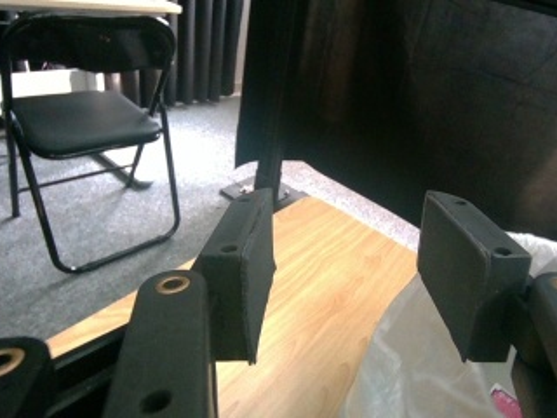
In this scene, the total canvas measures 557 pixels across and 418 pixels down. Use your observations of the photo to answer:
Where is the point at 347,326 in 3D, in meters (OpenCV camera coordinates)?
(0.089, 0.152, 0.481)

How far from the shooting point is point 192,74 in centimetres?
242.1

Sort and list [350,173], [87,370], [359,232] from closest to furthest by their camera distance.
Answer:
[87,370], [359,232], [350,173]

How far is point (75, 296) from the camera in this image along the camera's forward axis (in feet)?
3.928

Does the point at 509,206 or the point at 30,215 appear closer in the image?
the point at 509,206

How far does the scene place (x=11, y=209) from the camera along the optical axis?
1.478 metres

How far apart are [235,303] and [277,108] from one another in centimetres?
149.1

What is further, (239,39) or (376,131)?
(239,39)

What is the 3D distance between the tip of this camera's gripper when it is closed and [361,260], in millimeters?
499

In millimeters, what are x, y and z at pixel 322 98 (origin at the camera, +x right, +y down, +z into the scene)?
(190, -466, 1583)

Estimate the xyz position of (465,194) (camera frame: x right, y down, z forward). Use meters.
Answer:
(0.673, -0.053, 1.300)

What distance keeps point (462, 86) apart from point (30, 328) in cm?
147.7

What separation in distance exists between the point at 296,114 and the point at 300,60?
0.234m

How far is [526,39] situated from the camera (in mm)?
1031

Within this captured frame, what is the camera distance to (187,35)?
226.6cm

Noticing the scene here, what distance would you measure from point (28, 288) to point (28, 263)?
0.108m

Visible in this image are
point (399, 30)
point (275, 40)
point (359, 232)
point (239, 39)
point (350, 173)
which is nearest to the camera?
point (359, 232)

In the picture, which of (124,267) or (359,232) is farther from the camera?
(124,267)

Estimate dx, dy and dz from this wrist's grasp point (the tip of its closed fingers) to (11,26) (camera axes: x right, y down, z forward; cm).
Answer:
(-60.3, -40.7, 77.1)

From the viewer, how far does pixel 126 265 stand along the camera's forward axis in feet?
4.349

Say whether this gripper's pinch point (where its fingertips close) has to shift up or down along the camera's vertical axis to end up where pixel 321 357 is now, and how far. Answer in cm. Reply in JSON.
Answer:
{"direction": "down", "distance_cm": 16.6}

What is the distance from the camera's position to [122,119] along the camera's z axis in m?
1.256

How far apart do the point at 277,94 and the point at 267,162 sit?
0.301m

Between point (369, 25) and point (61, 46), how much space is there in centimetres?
96.2

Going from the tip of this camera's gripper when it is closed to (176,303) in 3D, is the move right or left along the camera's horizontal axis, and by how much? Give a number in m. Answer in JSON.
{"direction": "left", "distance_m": 0.038}

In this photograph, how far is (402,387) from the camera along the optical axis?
23.0 cm

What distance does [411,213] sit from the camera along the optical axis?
1.477 meters
